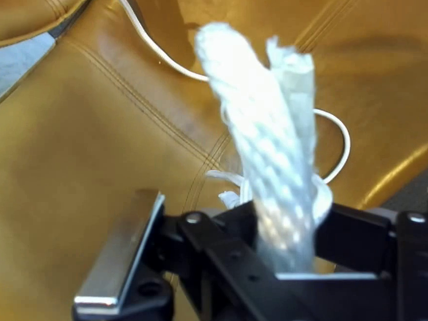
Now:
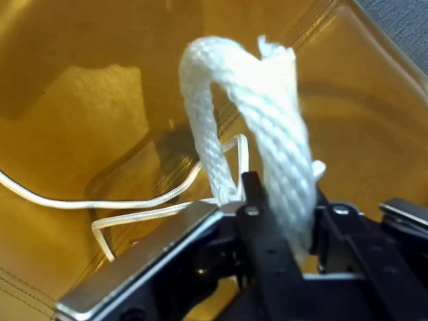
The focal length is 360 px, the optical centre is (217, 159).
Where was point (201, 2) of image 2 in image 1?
out of view
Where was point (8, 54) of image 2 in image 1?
out of view
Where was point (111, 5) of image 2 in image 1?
out of view
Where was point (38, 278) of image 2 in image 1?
[193, 133]
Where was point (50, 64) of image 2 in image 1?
out of view
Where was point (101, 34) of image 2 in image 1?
out of view
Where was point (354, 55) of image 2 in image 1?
out of view
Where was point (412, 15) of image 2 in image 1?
out of view
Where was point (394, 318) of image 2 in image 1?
on the gripper
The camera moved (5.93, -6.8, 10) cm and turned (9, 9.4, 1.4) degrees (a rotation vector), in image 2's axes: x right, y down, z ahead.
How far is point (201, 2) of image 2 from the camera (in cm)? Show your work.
Match in image 1: out of view, so can't triangulate
Depth ≈ 30.8 cm
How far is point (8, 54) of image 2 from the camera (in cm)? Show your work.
Match in image 1: out of view, so can't triangulate
Depth ≈ 28.7 cm
